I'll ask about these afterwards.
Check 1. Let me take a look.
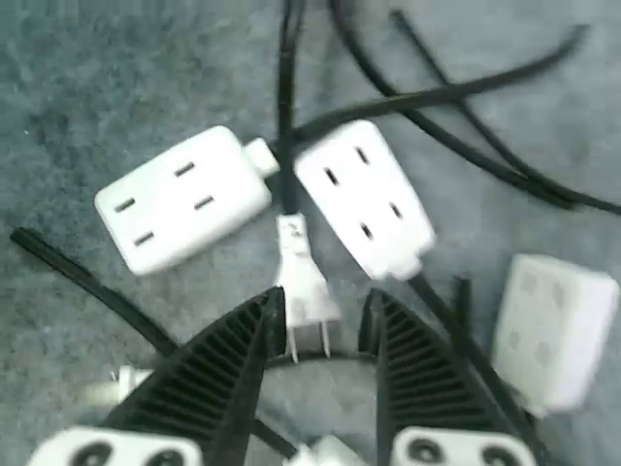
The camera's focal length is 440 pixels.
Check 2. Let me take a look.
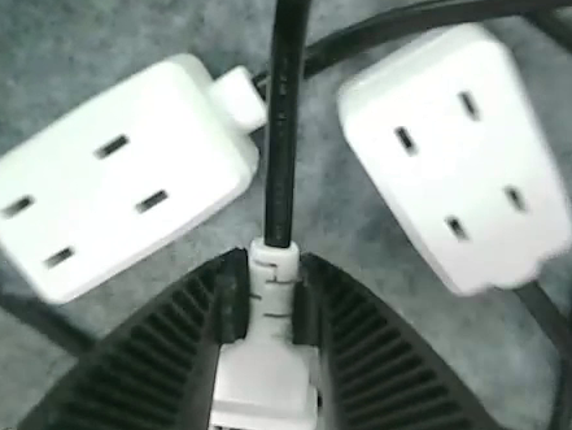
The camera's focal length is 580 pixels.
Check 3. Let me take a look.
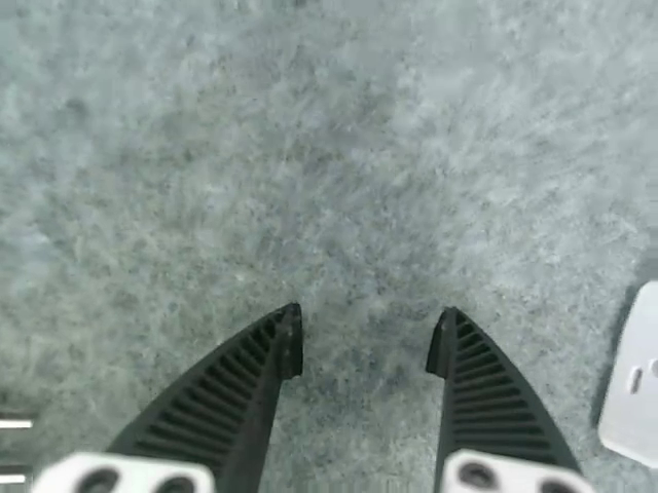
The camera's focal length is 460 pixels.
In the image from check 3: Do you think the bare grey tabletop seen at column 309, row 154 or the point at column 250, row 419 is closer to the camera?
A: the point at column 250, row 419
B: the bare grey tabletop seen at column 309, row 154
A

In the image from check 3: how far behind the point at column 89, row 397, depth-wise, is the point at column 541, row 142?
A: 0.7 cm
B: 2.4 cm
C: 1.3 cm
B

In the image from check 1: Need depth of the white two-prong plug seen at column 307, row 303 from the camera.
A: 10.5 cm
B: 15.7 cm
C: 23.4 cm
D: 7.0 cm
B

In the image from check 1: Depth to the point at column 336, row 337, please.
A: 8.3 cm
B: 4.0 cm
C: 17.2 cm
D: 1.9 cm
C

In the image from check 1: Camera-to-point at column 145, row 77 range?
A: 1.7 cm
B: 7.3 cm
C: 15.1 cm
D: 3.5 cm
C

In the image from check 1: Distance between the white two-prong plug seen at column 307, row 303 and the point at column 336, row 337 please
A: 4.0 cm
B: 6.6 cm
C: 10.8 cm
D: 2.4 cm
D

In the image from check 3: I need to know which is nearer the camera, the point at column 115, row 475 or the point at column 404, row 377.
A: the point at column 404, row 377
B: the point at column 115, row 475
B

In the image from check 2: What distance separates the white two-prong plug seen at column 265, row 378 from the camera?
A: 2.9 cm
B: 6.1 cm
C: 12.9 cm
C

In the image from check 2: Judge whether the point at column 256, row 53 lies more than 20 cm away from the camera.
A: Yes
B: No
B

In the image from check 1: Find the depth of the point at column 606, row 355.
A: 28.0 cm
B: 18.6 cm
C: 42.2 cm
B

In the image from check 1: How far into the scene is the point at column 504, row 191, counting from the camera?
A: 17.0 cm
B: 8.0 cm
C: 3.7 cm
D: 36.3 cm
A

